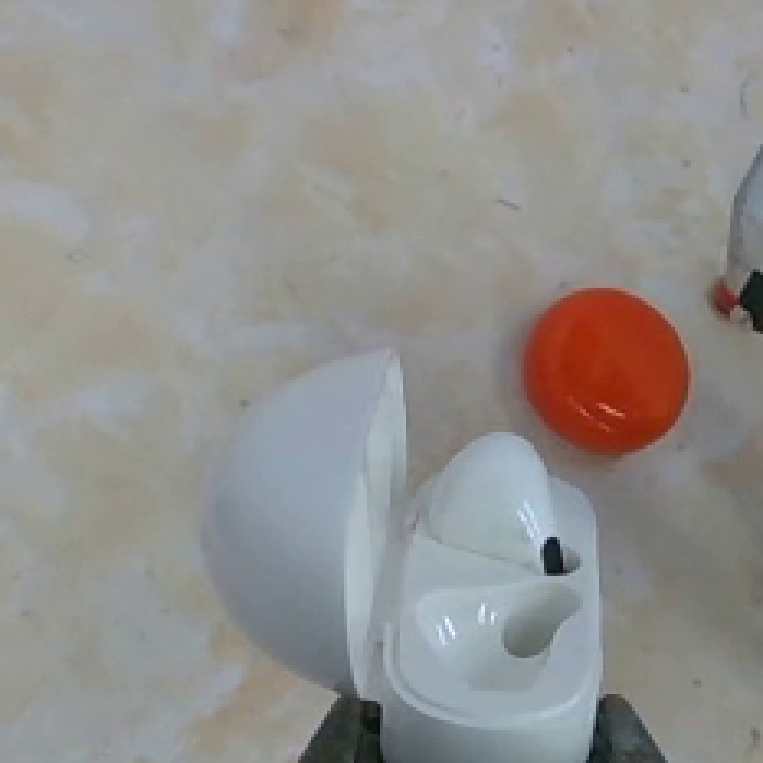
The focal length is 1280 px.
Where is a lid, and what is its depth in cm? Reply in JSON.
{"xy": [306, 499], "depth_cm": 12.3}
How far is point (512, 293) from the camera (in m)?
0.380
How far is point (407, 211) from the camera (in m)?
0.377
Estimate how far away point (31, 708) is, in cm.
30.6
